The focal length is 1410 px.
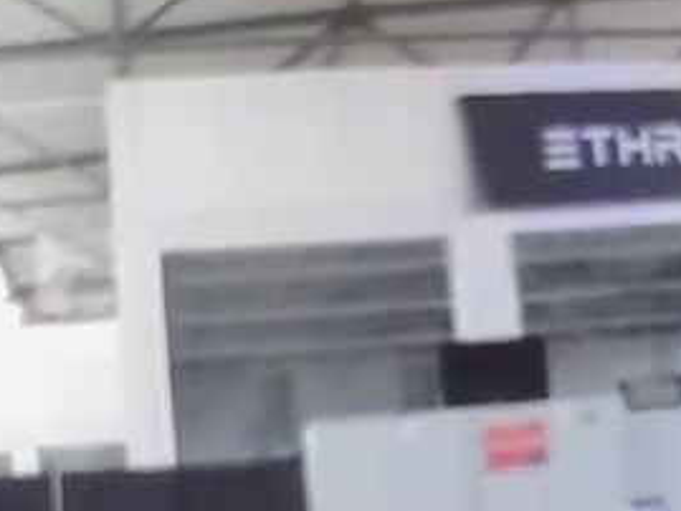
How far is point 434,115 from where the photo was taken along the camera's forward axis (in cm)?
690.7

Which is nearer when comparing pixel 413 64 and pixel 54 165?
pixel 413 64

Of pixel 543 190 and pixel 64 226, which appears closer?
pixel 543 190

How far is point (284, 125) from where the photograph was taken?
692.8cm

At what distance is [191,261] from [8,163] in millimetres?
1688

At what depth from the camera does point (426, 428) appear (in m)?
6.90

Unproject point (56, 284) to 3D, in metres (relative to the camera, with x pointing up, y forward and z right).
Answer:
(-0.167, 7.910, -1.647)

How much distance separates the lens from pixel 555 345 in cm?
705.9

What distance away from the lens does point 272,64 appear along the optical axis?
705.3 cm

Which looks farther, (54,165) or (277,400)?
(54,165)

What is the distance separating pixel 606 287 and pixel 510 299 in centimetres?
54.8

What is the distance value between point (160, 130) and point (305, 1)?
104.2 centimetres

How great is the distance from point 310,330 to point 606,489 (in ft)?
5.71

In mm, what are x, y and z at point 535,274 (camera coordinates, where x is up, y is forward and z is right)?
(-94, 6926, 967)

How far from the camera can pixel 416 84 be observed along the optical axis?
6965mm

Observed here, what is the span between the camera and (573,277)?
694.8 cm

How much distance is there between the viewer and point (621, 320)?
7.09 meters

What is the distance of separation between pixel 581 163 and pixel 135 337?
2.35 meters

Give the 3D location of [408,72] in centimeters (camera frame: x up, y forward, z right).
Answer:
(92.0, 698.7, 33.7)

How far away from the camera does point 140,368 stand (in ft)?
22.33

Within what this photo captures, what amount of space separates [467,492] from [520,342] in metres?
0.82
